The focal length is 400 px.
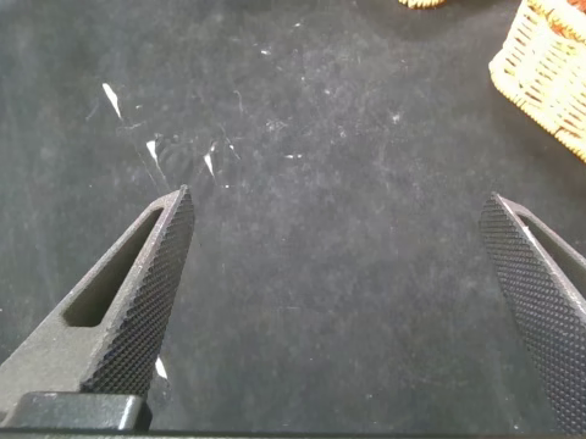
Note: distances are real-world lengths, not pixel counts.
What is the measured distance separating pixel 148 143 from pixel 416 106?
0.190 meters

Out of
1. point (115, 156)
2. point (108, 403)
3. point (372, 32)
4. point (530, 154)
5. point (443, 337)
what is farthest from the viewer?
point (372, 32)

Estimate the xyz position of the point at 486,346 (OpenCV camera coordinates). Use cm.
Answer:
(9.9, 6.5, 19.8)

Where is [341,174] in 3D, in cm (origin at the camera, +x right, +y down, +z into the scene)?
(3.1, -2.8, 25.4)

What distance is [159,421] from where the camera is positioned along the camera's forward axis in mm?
208

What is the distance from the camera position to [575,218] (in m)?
0.218

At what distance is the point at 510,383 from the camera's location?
0.189 m

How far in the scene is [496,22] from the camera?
29.0cm

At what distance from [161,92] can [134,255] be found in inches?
9.34

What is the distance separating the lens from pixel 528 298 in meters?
0.098

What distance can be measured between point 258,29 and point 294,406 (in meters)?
0.279

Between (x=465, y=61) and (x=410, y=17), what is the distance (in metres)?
0.061

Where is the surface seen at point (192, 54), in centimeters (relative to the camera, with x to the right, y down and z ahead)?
(-8.0, -13.2, 31.9)

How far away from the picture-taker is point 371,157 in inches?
10.08

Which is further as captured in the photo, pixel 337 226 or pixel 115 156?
pixel 115 156

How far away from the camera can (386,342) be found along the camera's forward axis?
207 mm

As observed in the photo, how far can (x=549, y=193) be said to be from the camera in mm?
226

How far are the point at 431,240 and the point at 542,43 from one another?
126 mm

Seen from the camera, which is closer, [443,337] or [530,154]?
[443,337]

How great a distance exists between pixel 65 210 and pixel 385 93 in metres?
0.234

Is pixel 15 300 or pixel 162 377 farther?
pixel 15 300

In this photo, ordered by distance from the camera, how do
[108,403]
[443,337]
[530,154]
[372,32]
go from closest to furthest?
[108,403] < [443,337] < [530,154] < [372,32]

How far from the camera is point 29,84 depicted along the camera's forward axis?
326mm
